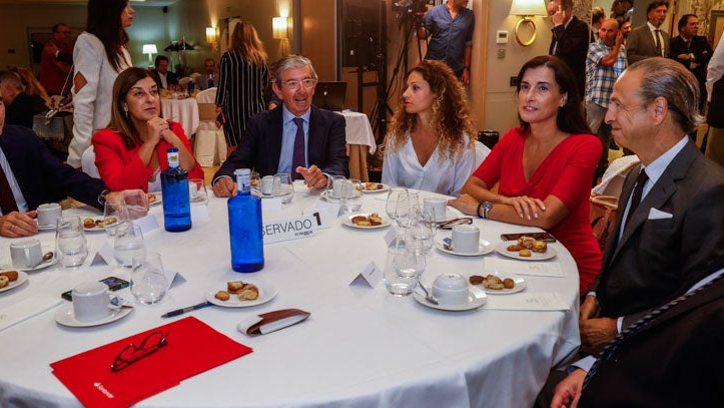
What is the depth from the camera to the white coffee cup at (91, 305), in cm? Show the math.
Opposite edges: (92, 281), (92, 323)
True size across the line of sight ~ 10.0 cm
Size in pixels = 323 - 281 = 42 px
Focal length ~ 620 px
Distance from the camera = focal length * true size / size in pixels = 620 * 10.0 / 42 = 147.6 cm
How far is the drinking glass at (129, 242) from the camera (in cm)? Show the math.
Opposite edges: (129, 221), (129, 269)
True size across the line of sight ~ 13.1 cm
Size in pixels = 269 - 221 = 48 px
Distance from the camera = focal length * true size / size in pixels = 620 * 13.1 / 48 = 169.2 cm
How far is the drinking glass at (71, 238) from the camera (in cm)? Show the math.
Opposite edges: (71, 214), (71, 268)
True size across the line of sight ~ 16.3 cm
Size in pixels = 268 - 214 = 54 px
Distance from the camera = focal length * true size / size in pixels = 620 * 16.3 / 54 = 187.1 cm
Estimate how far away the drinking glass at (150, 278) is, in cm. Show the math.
Opposite edges: (150, 253), (150, 305)
True size across the line of sight ~ 13.4 cm
Size in pixels = 305 - 253 = 52 px
Distance from the camera = focal length * true size / size in pixels = 620 * 13.4 / 52 = 159.8 cm
